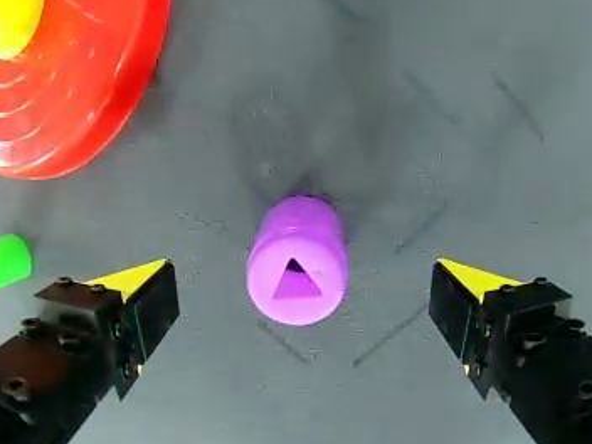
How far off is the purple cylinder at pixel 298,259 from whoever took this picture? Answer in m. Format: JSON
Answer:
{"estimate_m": 0.105}
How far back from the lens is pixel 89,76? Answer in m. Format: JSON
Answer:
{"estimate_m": 0.127}
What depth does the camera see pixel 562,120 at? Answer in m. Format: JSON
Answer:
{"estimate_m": 0.138}
